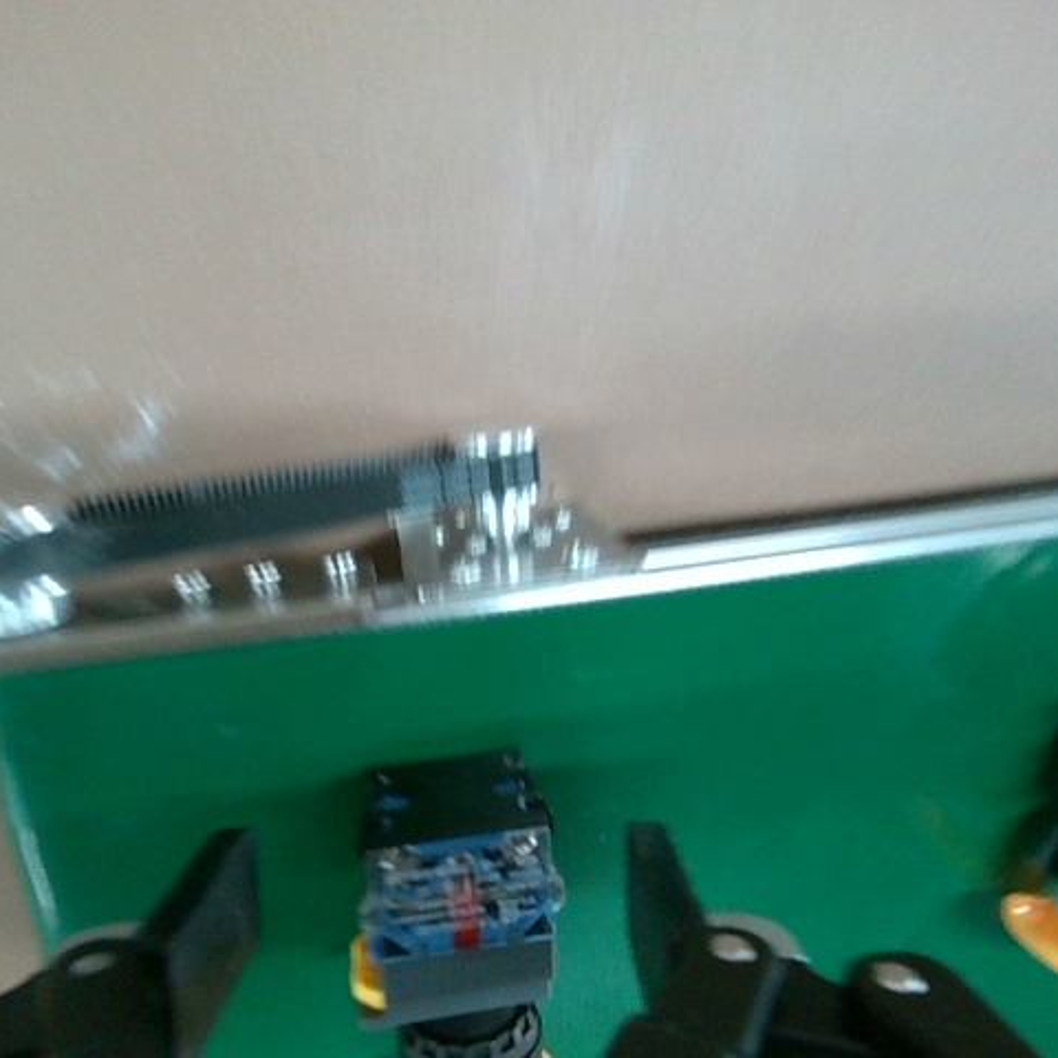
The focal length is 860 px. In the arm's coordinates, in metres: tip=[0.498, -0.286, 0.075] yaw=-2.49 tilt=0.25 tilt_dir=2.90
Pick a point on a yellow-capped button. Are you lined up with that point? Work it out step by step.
Yellow-capped button: pixel (457, 884)
Going straight down, the gripper lands at: (442, 861)
Error right in the picture ~ 0.001 m
Error up in the picture ~ 0.000 m
Picture right, in the arm's axes = (cos(yaw), sin(yaw)) = (cos(-2.49), sin(-2.49)) = (-0.795, -0.606)
Picture up, in the arm's axes = (-sin(yaw), cos(yaw)) = (0.606, -0.795)
Move = error right * picture right + error up * picture up = 0.001 * (-0.795, -0.606) + 0.000 * (0.606, -0.795) = (-0.001, -0.001) m
Target = tip + move = (0.498, -0.286) + (-0.001, -0.001) = (0.497, -0.287) m
Length of the move = sqrt((-0.001)**2 + (-0.001)**2) = 0.001 m
Lined up (within 0.02 m)? 0.001 < 0.02, so yes
